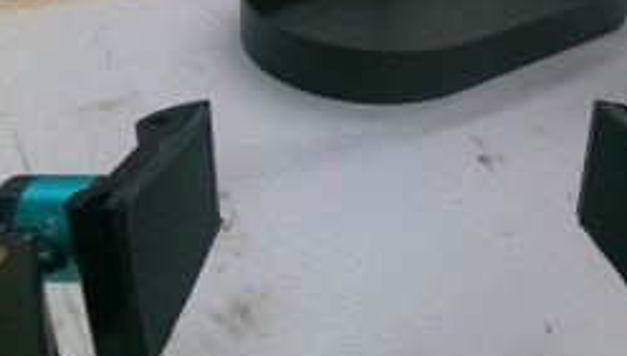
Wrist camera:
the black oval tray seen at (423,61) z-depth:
26.1 centimeters
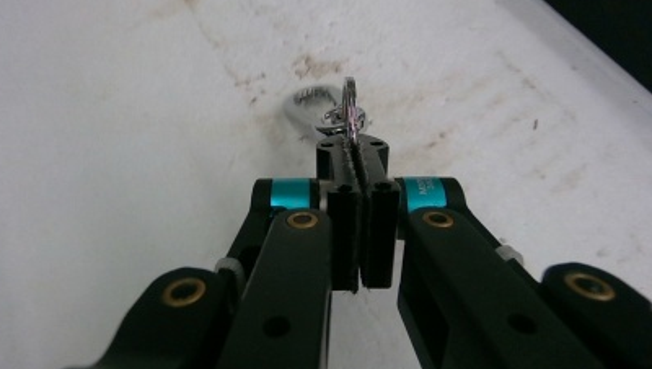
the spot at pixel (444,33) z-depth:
17.3 centimeters
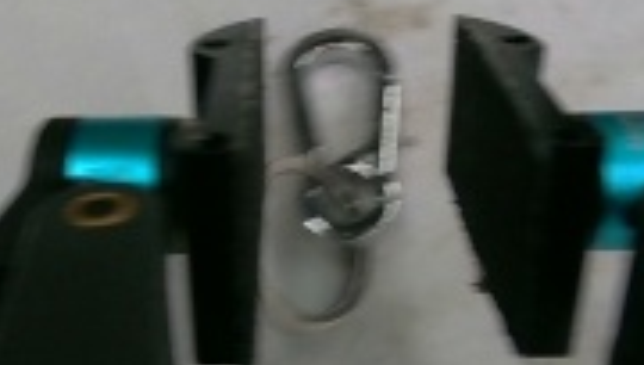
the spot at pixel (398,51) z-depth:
16.2 centimeters
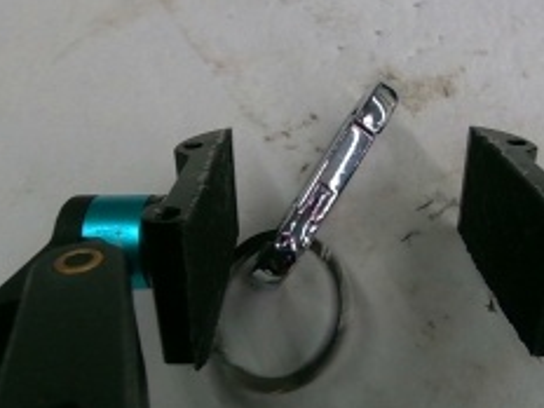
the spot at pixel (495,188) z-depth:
8.0 centimeters
